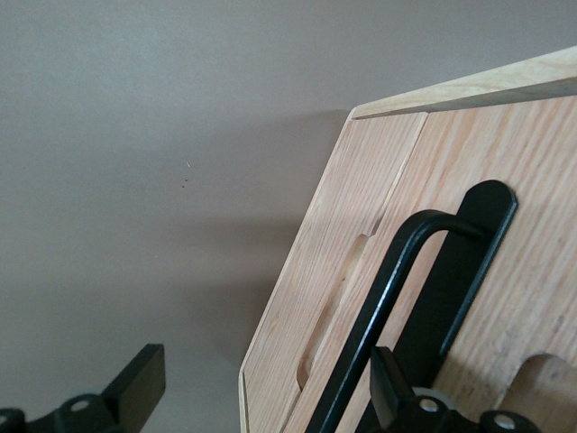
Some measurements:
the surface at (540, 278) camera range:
12.0 centimetres
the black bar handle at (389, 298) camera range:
13.9 centimetres
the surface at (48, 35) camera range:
31.0 centimetres
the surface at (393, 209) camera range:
22.3 centimetres
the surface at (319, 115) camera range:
37.7 centimetres
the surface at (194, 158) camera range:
36.0 centimetres
